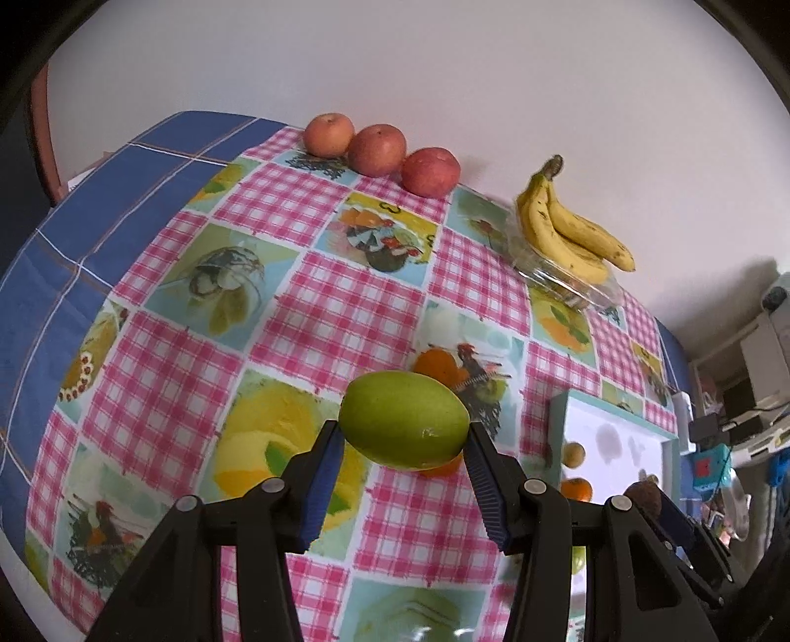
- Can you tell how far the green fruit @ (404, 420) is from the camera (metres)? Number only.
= 0.098
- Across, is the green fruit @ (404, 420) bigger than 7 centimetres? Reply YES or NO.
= NO
